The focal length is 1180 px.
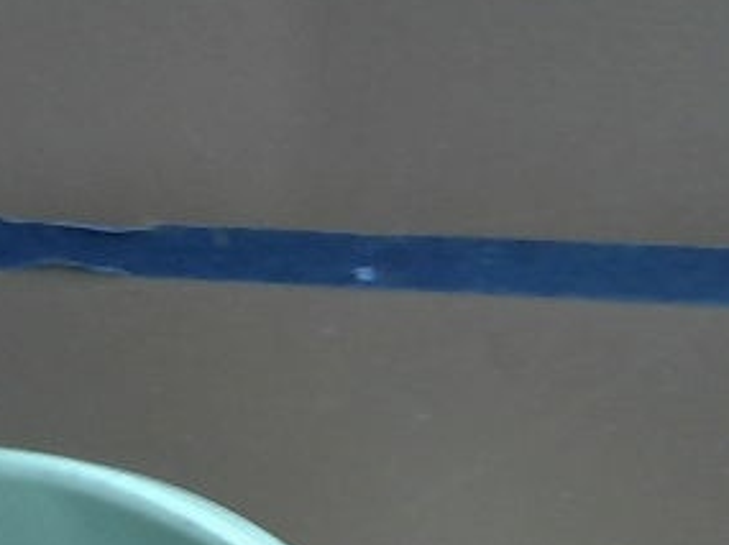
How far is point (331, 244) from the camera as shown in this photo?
0.213 metres

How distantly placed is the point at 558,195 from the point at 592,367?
0.100ft

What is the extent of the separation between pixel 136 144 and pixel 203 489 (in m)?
0.065

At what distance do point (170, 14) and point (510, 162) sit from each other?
6.8cm

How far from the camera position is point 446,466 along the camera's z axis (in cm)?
20.8

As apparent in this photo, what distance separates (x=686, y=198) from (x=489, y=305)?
1.51 inches

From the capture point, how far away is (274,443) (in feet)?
0.702

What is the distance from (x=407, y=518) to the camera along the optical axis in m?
0.209

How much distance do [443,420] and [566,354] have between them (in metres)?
0.025

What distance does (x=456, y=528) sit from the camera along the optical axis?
0.207 metres

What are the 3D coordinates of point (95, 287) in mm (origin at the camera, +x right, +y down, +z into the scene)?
(-50, 3, 221)

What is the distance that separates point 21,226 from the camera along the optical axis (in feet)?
0.735

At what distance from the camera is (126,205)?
0.220 m

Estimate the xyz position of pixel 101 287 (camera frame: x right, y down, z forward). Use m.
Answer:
(-0.049, 0.003, 0.221)

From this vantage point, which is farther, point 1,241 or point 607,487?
point 1,241

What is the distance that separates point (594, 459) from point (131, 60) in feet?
0.363

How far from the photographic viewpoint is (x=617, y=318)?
20.3 centimetres

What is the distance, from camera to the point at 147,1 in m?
0.221

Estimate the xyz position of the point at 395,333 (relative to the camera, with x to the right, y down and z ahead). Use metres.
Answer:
(0.005, 0.011, 0.210)
